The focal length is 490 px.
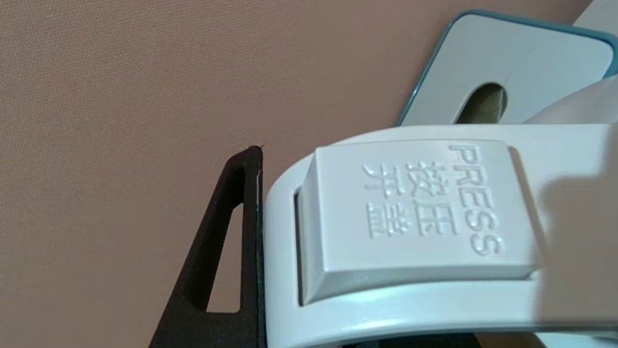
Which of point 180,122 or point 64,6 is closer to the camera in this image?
point 64,6

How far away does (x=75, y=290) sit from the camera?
31.0 cm

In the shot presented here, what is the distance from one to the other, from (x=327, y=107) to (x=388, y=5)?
77 millimetres

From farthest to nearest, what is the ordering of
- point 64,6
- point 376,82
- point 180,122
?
point 376,82 > point 180,122 > point 64,6

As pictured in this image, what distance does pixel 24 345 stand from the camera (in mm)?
309

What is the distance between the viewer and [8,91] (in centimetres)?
24.8

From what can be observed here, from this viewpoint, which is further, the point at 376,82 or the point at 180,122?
the point at 376,82

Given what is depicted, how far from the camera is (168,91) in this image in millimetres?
289

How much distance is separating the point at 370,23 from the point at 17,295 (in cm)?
29.0

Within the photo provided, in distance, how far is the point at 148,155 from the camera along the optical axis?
0.299 m

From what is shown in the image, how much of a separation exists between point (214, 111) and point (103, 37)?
0.079 metres

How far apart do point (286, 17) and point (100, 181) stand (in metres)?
0.153

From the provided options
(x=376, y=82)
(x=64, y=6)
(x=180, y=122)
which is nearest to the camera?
(x=64, y=6)

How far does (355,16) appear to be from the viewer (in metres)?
0.327

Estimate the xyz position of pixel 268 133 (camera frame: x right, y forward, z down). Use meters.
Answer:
(-0.028, 0.331, -0.027)

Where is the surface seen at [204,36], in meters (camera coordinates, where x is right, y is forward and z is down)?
(-0.062, 0.287, -0.081)

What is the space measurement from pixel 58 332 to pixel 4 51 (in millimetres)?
189

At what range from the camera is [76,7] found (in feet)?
0.816

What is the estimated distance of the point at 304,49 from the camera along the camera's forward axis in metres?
0.320

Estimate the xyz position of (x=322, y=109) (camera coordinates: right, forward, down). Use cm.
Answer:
(0.8, 34.4, -4.4)

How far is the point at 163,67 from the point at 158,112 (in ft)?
0.091

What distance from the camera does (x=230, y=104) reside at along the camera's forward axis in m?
0.311
